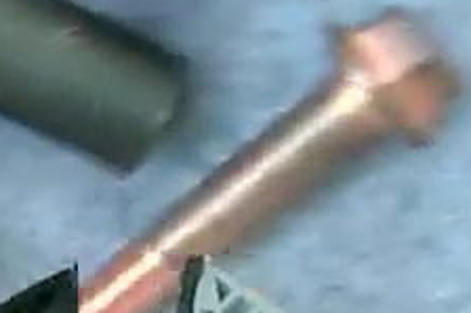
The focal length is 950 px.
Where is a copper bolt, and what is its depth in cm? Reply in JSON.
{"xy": [392, 85], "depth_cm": 11.5}
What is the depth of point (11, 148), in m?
0.135
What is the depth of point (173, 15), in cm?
12.6
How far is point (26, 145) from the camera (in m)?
0.134
